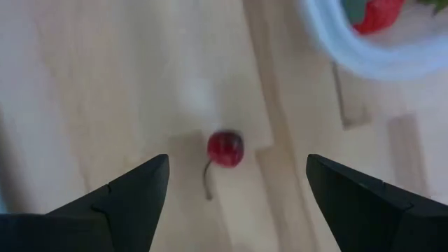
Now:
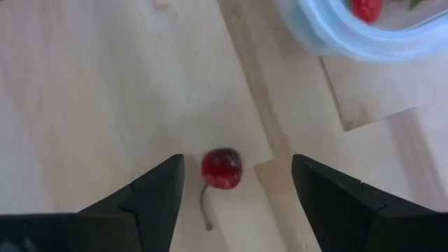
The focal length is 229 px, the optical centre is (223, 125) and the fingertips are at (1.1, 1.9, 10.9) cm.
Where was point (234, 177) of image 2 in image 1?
[235, 157]
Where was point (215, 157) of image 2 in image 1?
[220, 138]
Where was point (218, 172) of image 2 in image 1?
[221, 152]
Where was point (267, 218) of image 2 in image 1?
[260, 195]
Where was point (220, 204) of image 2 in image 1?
[221, 178]
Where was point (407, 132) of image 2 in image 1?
[403, 135]
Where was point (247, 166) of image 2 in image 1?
[249, 148]
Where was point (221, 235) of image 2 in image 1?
[219, 206]
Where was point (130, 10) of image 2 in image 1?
out of view
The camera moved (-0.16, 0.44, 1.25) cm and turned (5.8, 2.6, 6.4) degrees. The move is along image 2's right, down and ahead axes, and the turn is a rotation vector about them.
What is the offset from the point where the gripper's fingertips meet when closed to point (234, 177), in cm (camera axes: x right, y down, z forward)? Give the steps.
Same point in image 1: (235, 157)
Lens distortion: small
With the camera's turn undone = (235, 157) rotated by (-5.8, -2.6, -6.4) degrees = (230, 180)
Disparity in x = 230 - 234 = -4 px, too small to triangulate
Depth ≈ 12.5 cm
Right of the camera = (x - centre x) · depth / focal length = (234 - 223) · 12.5 / 229 = 0.6 cm
Down from the camera = (y - centre y) · depth / focal length = (177 - 125) · 12.5 / 229 = 2.8 cm
From the fingertips = (right, down, depth) - fingertips = (0.6, 2.8, 12.5) - (1.1, 1.9, 10.9) = (-0.5, 0.9, 1.6) cm
Between the fingers? maybe
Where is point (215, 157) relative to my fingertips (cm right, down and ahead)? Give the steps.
Same point in image 1: (220, 138)
Lens distortion: small
With the camera's turn undone = (220, 138) rotated by (-5.8, -2.6, -6.4) degrees = (212, 162)
Disparity in y = 162 - 157 = 5 px, too small to triangulate
Depth ≈ 12.7 cm
Right of the camera = (x - centre x) · depth / focal length = (215 - 223) · 12.7 / 229 = -0.4 cm
Down from the camera = (y - centre y) · depth / focal length = (157 - 125) · 12.7 / 229 = 1.8 cm
From the fingertips = (right, down, depth) - fingertips = (-0.4, 1.8, 12.7) - (1.1, 1.9, 10.9) = (-1.5, -0.1, 1.8) cm
Between the fingers? no
